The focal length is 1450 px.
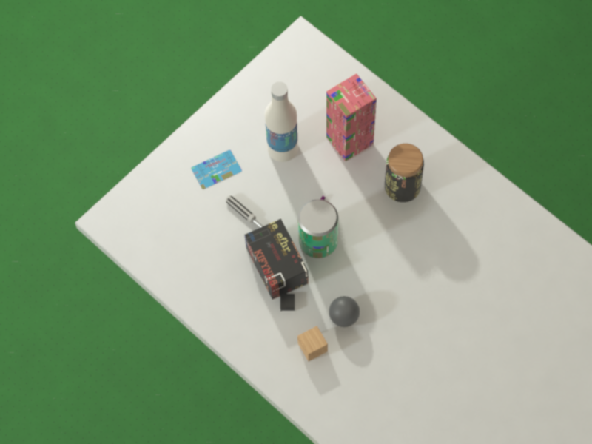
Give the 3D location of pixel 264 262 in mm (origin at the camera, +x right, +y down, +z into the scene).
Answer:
(-57, 74, 2648)

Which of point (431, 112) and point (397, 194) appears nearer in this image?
point (397, 194)

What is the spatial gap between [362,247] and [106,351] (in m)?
0.92

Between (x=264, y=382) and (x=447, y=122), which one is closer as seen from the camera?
(x=264, y=382)

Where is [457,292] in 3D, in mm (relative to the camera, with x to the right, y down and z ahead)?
(300, 131, 2684)

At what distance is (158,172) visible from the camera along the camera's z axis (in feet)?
9.19

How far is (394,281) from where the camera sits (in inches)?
106.14

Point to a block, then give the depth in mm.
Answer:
[287, 302], 2666 mm

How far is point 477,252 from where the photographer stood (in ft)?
8.91

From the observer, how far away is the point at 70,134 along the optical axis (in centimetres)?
363.6

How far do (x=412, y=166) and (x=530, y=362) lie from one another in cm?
41.5

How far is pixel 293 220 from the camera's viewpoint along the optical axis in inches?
108.34

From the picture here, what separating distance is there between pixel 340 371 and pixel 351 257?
0.22 meters

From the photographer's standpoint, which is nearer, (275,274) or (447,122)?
(275,274)

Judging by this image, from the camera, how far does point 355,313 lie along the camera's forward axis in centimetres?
262.2

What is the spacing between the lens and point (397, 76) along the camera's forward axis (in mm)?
3688

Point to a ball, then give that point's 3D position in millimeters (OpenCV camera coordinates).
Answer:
(344, 311), at (87, 162, 2614)

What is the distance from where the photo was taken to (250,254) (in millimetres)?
2706

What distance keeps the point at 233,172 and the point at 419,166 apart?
1.227 ft
